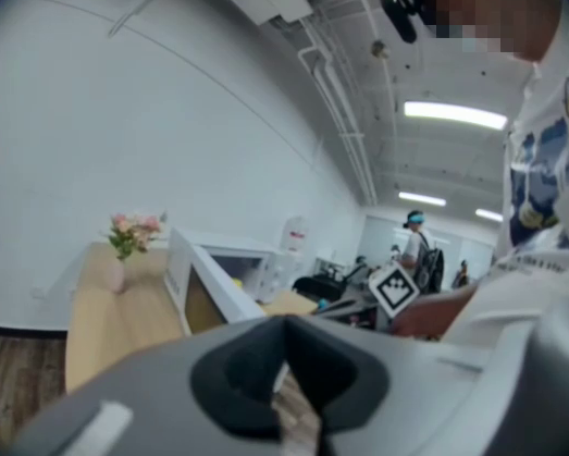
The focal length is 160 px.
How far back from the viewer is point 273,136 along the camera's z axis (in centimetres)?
170.0

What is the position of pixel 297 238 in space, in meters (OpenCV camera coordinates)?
(0.170, 0.141, 2.115)

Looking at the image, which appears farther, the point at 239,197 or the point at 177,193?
the point at 239,197

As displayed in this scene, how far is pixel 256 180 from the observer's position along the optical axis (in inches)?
64.17

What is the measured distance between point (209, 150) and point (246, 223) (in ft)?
2.536

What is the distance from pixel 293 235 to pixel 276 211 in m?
0.389

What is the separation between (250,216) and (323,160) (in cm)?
188.1

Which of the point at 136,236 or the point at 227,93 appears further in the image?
the point at 227,93

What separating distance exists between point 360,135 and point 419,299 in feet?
8.581

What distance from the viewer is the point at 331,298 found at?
1.331m

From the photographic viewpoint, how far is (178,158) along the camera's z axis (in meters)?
0.984

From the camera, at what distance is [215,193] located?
1293mm

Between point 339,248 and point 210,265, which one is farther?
point 339,248

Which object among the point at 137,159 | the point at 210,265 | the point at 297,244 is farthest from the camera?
the point at 297,244

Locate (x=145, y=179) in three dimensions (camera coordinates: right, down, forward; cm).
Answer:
(-87.9, -32.0, 83.4)

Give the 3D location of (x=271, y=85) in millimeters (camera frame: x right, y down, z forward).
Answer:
(-137, -1572, 1486)

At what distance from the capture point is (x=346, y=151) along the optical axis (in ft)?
11.810

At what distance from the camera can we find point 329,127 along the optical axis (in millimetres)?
2744

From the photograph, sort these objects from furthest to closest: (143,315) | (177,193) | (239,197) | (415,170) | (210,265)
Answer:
1. (415,170)
2. (239,197)
3. (177,193)
4. (143,315)
5. (210,265)

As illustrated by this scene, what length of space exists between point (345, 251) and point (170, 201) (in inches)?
184.24

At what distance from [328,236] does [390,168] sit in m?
3.019

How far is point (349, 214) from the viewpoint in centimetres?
460.3

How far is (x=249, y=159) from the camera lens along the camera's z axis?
4.934 feet
